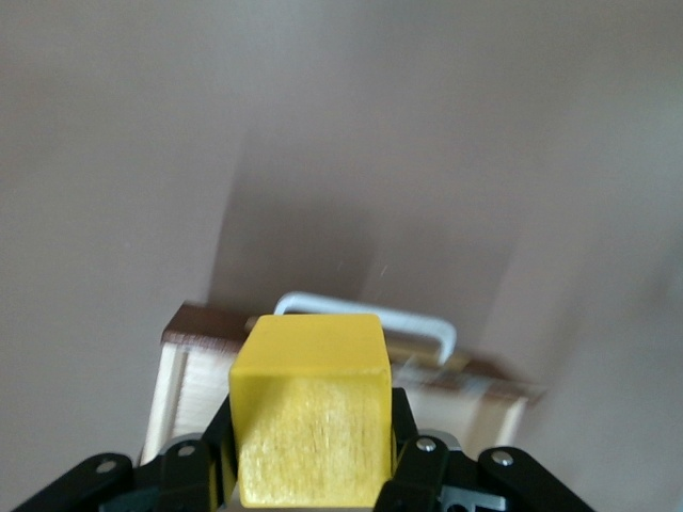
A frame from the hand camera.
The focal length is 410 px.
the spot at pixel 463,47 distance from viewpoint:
44.4 cm
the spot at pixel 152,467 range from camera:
11.3 cm
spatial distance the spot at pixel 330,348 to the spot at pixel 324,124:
35.4 cm
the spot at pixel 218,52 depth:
41.1 cm
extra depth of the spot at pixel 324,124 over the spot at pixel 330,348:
30.8 cm
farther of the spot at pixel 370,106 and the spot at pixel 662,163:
the spot at pixel 662,163
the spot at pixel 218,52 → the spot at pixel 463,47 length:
25.8 cm
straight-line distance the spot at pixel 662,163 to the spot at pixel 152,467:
63.2 cm
